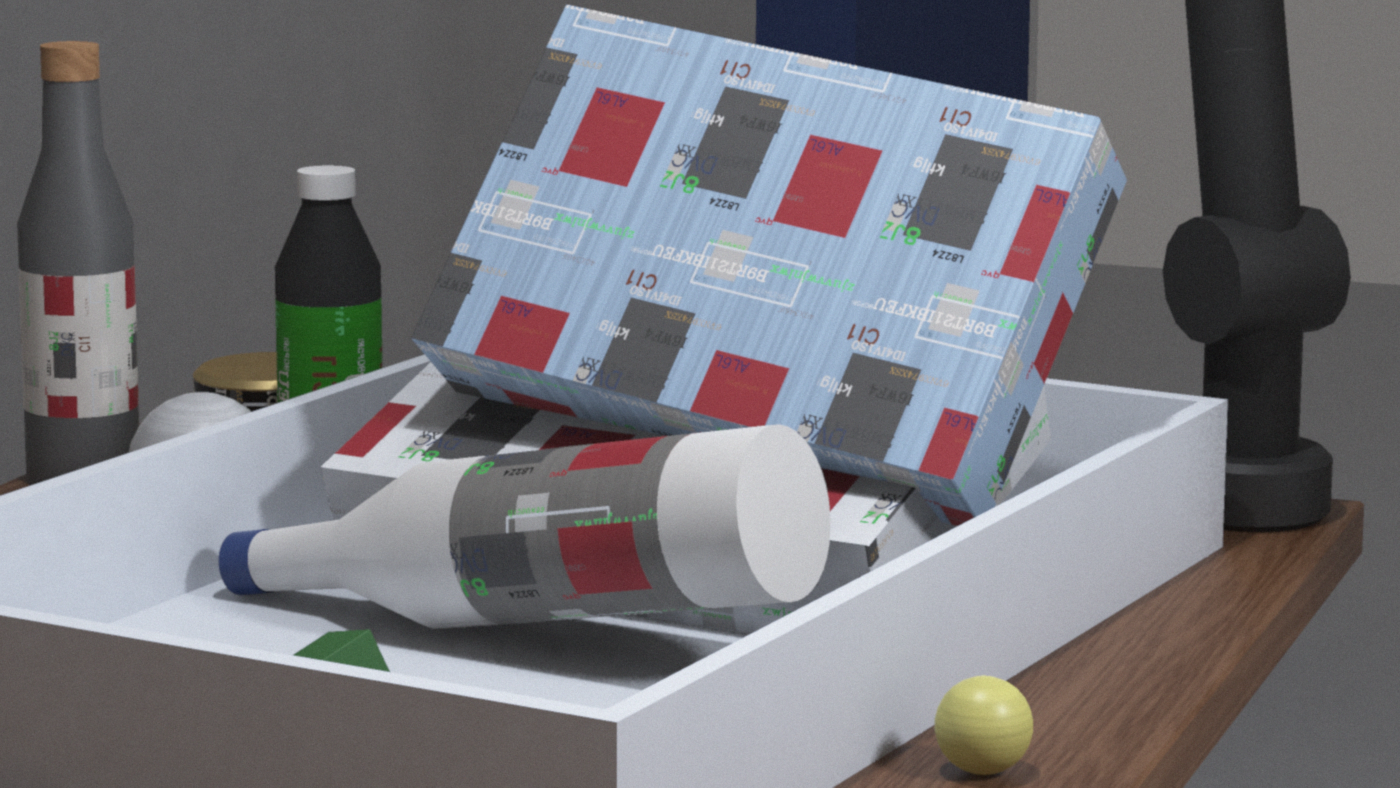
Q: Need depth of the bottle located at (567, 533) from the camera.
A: ~5.3 ft.
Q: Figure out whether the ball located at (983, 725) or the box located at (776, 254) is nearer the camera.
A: The ball.
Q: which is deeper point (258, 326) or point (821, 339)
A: Point (258, 326).
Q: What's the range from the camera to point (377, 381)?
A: ~6.2 ft.
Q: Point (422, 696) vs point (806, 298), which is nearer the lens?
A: Point (422, 696).
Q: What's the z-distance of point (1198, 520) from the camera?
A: ~6.1 ft.
